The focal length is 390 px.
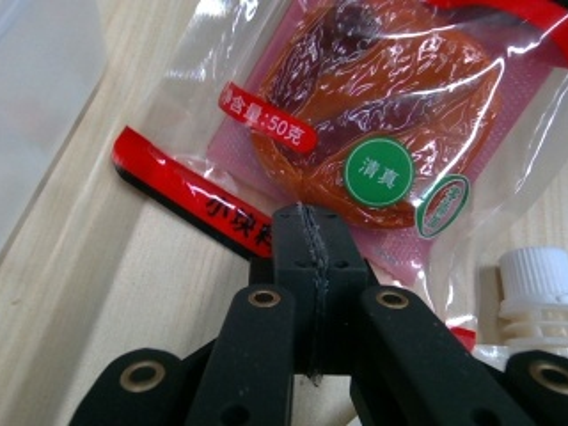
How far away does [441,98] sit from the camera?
102 millimetres

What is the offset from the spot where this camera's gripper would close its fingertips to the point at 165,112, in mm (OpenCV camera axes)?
(-46, -42, 16)

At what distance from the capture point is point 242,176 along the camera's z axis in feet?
0.378

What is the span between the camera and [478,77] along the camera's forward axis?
103mm

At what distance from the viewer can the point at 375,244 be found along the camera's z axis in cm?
10.0

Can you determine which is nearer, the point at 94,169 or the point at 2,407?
the point at 2,407

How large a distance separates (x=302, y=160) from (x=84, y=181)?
2.66 inches

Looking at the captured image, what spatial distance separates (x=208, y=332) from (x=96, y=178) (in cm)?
5.9

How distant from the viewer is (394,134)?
0.333 feet

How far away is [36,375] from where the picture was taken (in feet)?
0.306

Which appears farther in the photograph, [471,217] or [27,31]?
[471,217]

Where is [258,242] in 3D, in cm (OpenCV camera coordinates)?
(-0.7, 0.8, 10.7)

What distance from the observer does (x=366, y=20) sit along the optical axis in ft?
0.350

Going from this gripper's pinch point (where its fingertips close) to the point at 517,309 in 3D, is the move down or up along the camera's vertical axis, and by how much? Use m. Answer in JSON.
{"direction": "down", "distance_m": 0.018}

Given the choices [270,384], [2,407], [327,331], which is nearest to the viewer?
[270,384]

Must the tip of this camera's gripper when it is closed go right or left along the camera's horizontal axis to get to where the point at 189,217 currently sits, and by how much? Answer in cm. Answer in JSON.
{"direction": "left", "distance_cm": 3.4}

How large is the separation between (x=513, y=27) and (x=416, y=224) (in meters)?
0.058

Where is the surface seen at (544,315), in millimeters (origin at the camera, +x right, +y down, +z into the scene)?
(67, 26, 101)

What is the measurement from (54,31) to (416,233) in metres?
0.104

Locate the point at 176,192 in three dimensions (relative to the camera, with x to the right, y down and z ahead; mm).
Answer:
(-32, -6, 112)

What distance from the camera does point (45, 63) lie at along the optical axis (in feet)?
0.296

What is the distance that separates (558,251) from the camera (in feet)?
0.358

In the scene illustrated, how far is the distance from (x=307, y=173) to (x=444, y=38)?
5.2 centimetres

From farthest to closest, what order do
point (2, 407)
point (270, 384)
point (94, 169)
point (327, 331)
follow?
point (94, 169), point (2, 407), point (327, 331), point (270, 384)

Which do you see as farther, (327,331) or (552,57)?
(552,57)

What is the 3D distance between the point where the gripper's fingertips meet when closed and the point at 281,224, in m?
0.025
